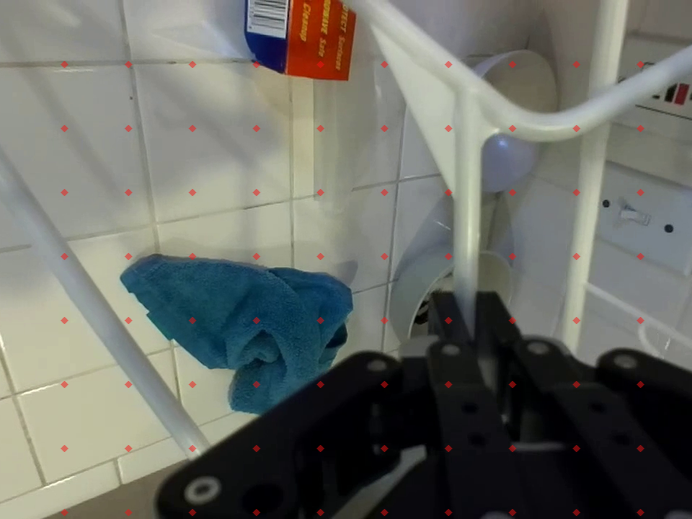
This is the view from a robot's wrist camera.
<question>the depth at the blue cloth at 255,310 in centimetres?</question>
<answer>43.8 centimetres</answer>
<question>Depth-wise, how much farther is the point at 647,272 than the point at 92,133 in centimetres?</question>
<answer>10.7 centimetres</answer>
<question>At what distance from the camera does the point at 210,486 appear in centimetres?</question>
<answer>8.6 centimetres</answer>
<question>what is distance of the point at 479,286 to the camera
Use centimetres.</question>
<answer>59.1 centimetres</answer>
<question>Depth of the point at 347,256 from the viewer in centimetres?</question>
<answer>51.1 centimetres</answer>
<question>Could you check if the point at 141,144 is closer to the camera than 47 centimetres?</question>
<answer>yes</answer>
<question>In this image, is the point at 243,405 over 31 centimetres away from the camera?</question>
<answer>yes</answer>
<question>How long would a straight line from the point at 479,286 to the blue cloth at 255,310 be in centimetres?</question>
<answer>27.3 centimetres</answer>
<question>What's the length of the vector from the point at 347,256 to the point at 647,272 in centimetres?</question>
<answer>27.3 centimetres</answer>
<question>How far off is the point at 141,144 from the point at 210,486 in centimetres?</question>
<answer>32.5 centimetres</answer>
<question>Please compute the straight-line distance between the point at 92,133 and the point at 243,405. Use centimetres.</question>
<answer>26.7 centimetres</answer>
